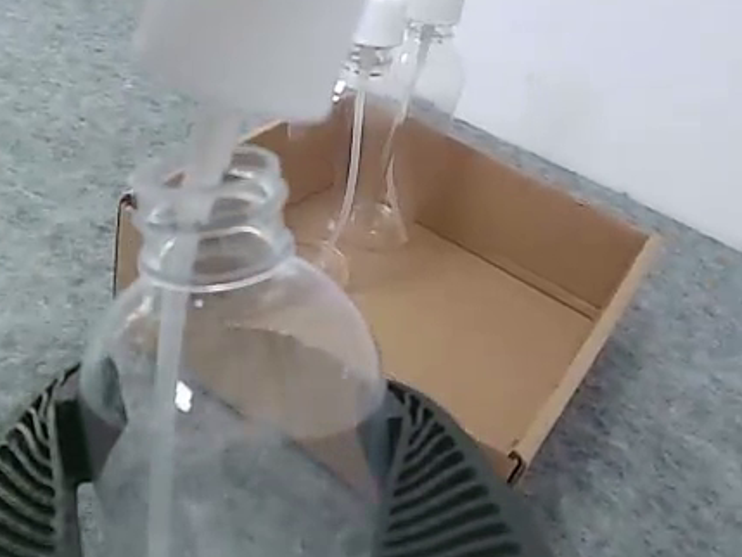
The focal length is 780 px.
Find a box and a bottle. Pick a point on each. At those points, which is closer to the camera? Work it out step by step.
Box: at (493, 312), depth ≈ 35.4 cm
Bottle: at (263, 537), depth ≈ 11.4 cm
Comparison: 11.4 < 35.4
Answer: bottle
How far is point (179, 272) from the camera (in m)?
0.107
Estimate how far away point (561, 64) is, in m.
0.474
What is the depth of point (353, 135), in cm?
30.0
